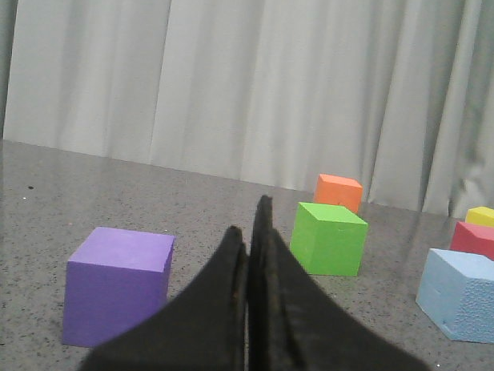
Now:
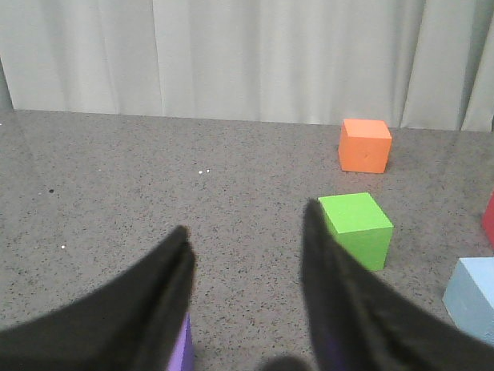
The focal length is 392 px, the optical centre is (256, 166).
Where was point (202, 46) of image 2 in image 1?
[199, 104]
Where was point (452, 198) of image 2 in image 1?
[418, 246]
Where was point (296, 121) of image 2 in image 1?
[273, 185]
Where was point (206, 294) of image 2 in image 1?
[182, 268]
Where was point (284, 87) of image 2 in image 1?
[266, 151]
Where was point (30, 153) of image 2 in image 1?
[13, 164]
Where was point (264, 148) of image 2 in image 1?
[243, 194]
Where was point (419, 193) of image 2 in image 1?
[387, 239]
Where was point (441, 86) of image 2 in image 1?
[403, 166]
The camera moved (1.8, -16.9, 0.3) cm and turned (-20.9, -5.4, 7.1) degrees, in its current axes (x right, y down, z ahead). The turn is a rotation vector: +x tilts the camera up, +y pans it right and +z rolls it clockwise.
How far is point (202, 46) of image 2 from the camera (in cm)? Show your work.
Match in image 1: (199, 104)
Lens distortion: small
With the camera's turn undone = (199, 104) rotated by (20.9, 5.4, -7.1) degrees = (214, -51)
Disparity in y = -51 - 46 = -97 px
Pixels from centre = -51 - 166 = -217 px
Depth = (focal length * move down - pixels from centre * move ahead) / disparity = (392 * (-16.9) - (-217) * 0.3) / (-97) = (-6624.8 - (-65.1)) / (-97) = -6559.7 / (-97) = 67.6 cm
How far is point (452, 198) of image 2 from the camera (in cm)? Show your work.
Match in image 1: (418, 246)
Lens distortion: small
With the camera's turn undone = (418, 246) rotated by (20.9, 5.4, -7.1) degrees = (464, 78)
Disparity in y = 78 - 198 = -120 px
Pixels from centre = 78 - 166 = -88 px
Depth = (focal length * move down - pixels from centre * move ahead) / disparity = (392 * (-16.9) - (-88) * 0.3) / (-120) = (-6624.8 - (-26.4)) / (-120) = -6598.4 / (-120) = 55.0 cm
